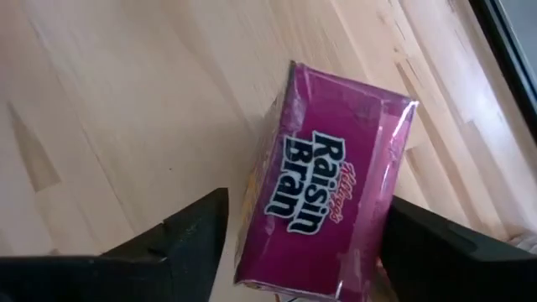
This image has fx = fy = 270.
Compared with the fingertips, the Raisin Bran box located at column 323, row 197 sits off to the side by 5 millimeters right.
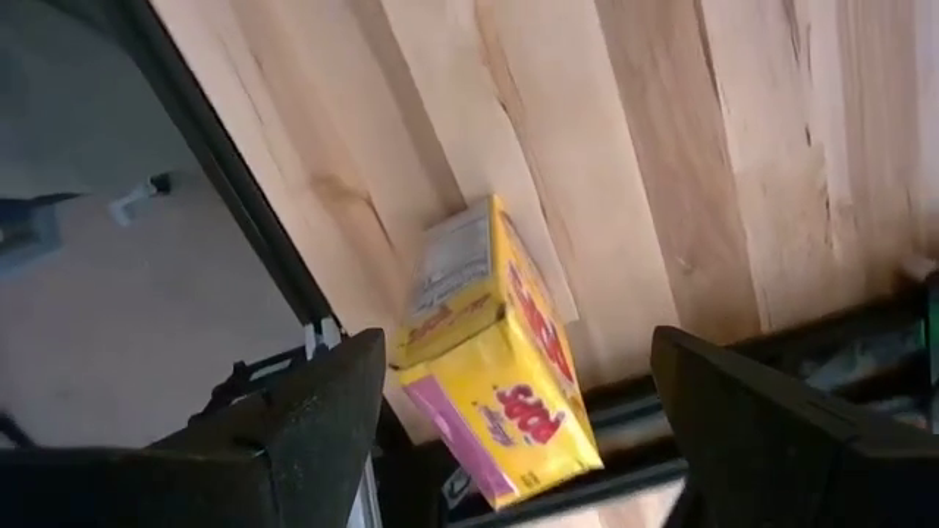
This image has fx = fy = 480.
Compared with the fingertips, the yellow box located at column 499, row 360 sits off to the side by 5 millimeters left.
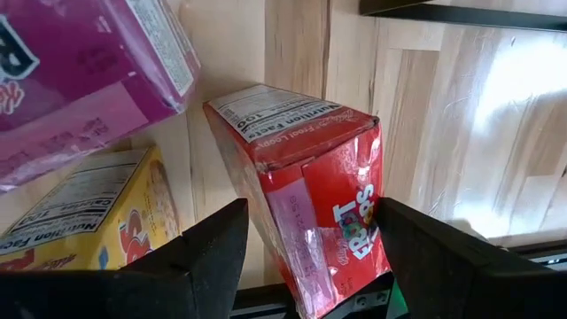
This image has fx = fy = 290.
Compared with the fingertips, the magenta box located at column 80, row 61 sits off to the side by 57 millimeters left.
